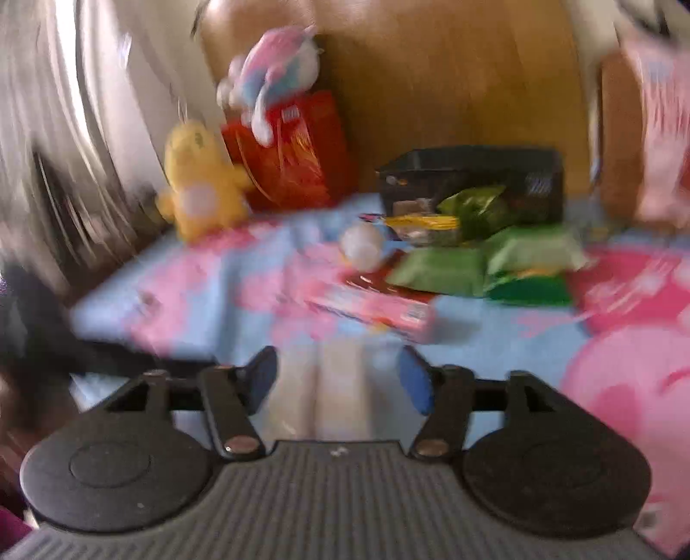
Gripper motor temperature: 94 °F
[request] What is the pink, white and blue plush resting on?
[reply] It is resting on top of the red bag.
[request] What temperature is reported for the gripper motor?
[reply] The gripper motor temperature is 94 °F.
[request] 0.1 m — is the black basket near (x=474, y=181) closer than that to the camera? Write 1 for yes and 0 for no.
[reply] 0
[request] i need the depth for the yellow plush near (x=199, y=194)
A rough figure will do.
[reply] 0.55 m
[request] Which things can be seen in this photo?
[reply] There are two plush toys, a red bag, a black box, several packets and a gripper over a patterned cloth.
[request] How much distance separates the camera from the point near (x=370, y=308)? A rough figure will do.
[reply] 0.28 m
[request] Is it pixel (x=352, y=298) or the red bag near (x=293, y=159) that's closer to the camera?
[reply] Pixel (x=352, y=298)
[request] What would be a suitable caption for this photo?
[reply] A robot gripper faces plush toys and an assortment of packets on a colorful cloth.
